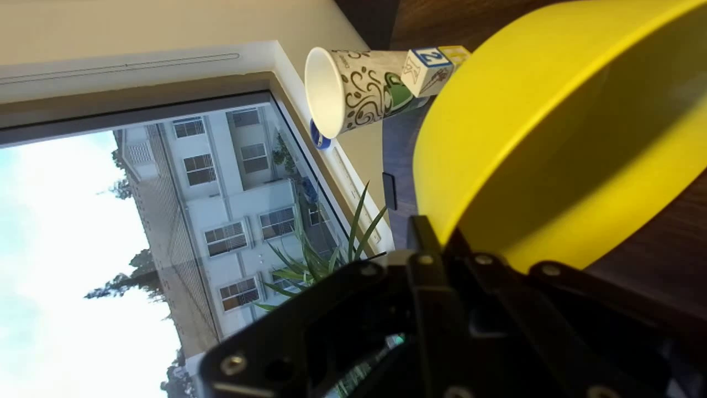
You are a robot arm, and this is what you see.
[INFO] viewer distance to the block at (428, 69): 33.6 cm
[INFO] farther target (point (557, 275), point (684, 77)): Point (684, 77)
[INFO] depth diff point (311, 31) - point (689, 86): 121.0 cm
